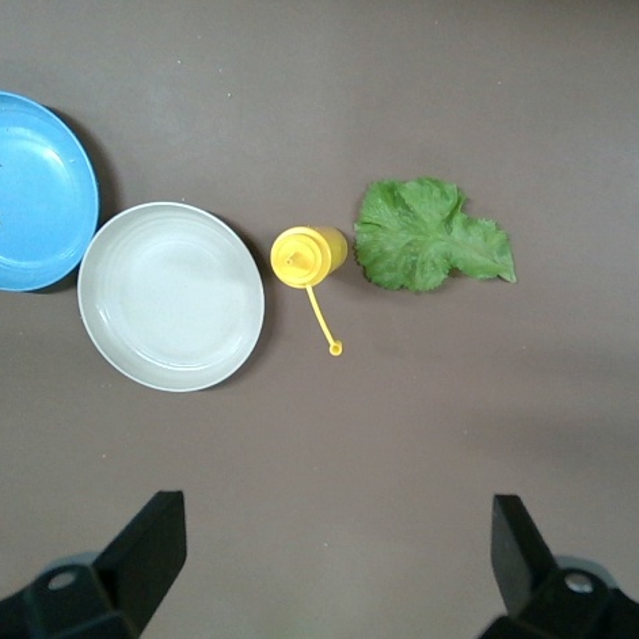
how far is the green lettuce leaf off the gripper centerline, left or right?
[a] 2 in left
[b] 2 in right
b
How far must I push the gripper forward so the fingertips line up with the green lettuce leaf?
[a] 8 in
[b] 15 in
b
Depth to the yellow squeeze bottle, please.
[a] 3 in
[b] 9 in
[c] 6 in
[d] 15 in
d
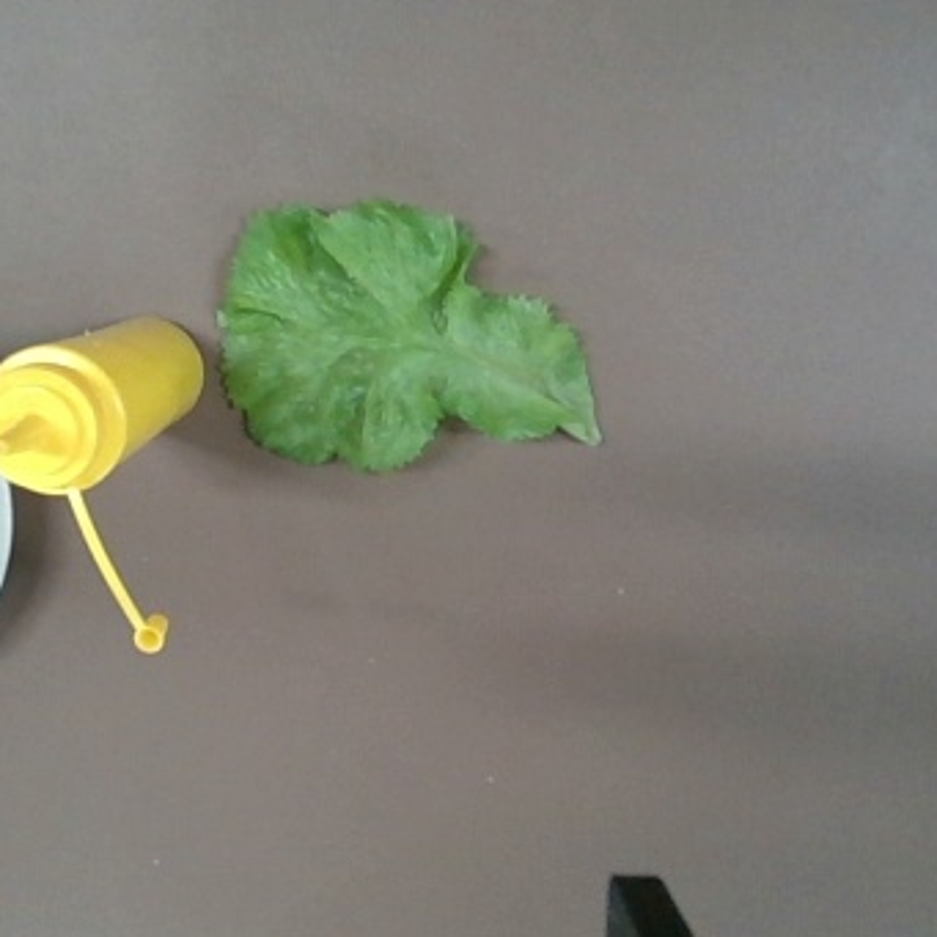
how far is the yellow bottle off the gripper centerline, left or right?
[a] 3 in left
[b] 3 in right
a
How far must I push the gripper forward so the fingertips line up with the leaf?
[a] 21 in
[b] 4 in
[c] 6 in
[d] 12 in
d
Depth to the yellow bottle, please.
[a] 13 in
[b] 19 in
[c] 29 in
a
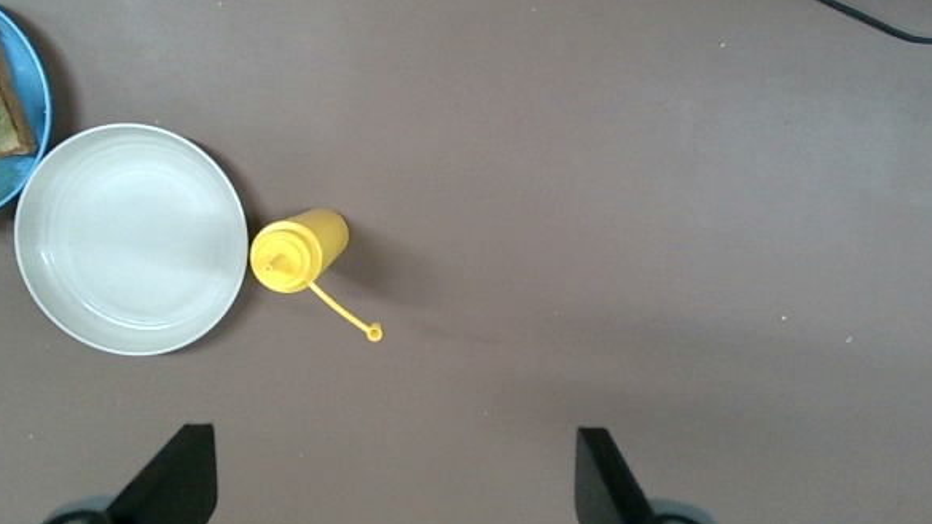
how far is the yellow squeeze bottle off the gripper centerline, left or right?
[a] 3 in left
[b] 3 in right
a
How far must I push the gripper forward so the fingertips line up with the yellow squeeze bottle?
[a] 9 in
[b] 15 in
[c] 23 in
a
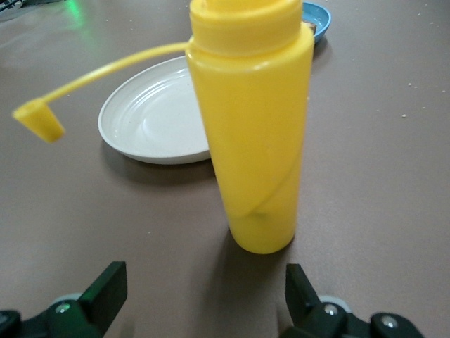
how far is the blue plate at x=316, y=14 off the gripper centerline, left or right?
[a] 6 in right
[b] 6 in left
a
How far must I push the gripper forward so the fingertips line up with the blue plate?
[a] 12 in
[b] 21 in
a
